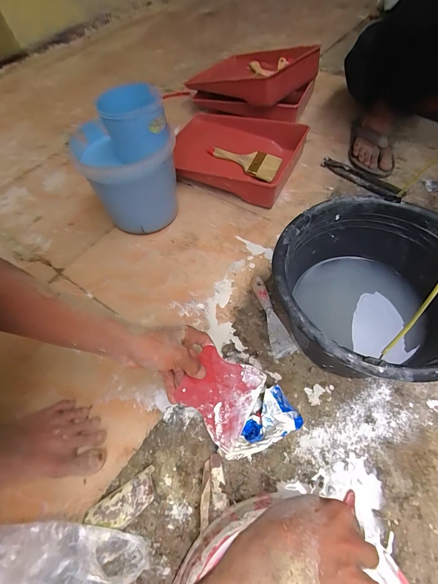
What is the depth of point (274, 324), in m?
0.558
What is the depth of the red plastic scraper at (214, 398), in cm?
43.4
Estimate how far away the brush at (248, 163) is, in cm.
81.4
